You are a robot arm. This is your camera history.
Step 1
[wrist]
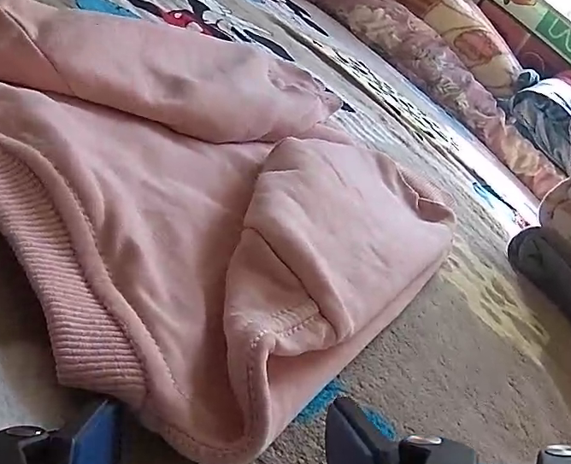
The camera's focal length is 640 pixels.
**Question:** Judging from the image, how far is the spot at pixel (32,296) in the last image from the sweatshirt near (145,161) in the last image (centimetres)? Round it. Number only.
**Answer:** 10

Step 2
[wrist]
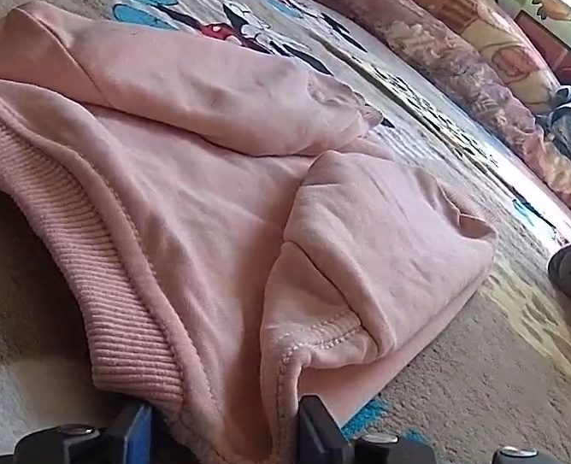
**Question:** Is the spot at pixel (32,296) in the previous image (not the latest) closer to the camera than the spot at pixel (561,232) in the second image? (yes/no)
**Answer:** yes

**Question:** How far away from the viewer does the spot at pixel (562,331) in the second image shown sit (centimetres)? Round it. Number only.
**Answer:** 44

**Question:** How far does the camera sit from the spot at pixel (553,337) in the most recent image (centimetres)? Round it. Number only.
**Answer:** 41

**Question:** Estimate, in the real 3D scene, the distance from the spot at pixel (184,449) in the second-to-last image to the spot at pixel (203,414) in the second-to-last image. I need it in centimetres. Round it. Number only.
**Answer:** 1

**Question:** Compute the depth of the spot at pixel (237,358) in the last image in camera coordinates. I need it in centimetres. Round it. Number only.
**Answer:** 17

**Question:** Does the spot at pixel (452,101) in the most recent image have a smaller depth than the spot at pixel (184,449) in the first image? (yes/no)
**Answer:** no

